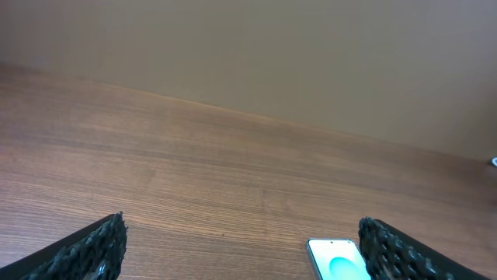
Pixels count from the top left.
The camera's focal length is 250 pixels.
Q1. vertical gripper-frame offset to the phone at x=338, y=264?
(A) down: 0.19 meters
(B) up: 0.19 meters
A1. A

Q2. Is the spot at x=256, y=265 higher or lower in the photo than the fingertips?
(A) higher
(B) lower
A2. B

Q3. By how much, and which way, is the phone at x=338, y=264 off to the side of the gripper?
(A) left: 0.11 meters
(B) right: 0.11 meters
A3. B

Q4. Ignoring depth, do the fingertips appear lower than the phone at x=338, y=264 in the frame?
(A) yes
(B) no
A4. B

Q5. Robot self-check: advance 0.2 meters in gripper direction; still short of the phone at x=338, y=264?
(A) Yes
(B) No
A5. B

